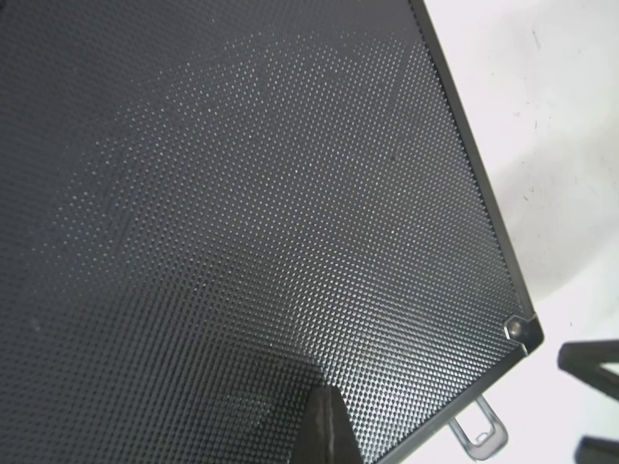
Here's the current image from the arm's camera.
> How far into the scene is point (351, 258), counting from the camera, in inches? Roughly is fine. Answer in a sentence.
The range from the camera to point (351, 258) is 4 inches.
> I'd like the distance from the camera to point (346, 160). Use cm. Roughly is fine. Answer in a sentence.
Point (346, 160) lies at roughly 10 centimeters from the camera.
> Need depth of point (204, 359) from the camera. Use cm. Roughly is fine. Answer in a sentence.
In this image, the depth of point (204, 359) is roughly 9 centimeters.
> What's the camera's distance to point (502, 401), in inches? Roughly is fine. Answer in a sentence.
From where the picture was taken, point (502, 401) is about 7 inches away.
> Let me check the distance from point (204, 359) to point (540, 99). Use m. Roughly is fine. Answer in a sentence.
The real-world distance between point (204, 359) and point (540, 99) is approximately 0.26 meters.
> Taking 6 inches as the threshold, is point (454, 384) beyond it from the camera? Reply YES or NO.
NO.
